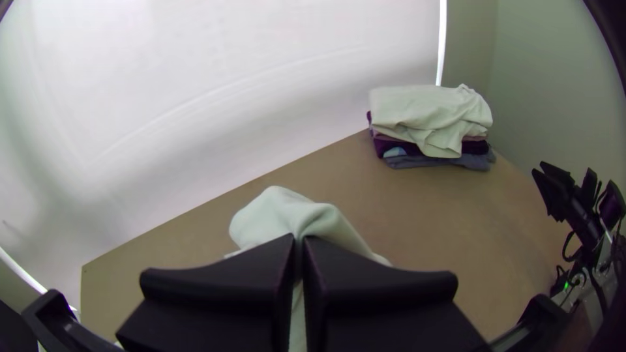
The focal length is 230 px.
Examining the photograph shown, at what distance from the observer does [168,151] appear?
42.5 cm

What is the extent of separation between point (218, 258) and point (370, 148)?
430 mm

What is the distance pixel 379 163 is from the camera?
0.502 meters

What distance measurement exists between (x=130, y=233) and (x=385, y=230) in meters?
0.610

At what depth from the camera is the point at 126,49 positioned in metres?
0.264

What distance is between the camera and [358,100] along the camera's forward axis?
613 mm

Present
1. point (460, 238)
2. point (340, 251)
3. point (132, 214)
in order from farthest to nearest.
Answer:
point (132, 214), point (460, 238), point (340, 251)

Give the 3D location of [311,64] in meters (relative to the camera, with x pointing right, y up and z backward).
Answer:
(0.033, 0.272, -0.480)

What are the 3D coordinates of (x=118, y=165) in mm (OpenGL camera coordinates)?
(-385, 33, -372)

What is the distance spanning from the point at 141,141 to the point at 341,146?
47.2 centimetres

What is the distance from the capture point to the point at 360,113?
64.7 centimetres

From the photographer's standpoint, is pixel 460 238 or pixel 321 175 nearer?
pixel 460 238

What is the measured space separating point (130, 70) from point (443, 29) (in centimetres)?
103.8

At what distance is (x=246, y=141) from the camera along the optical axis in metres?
0.510

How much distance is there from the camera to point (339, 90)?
1.847 ft

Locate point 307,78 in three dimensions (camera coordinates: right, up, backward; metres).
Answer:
(0.024, 0.242, -0.497)

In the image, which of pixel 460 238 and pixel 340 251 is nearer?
pixel 340 251

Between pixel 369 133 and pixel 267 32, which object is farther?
pixel 369 133

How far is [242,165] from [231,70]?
0.767 ft

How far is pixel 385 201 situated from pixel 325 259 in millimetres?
395

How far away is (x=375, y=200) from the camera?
1.413 ft

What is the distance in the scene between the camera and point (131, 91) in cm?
31.5

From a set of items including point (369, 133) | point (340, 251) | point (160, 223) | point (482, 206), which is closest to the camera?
point (340, 251)
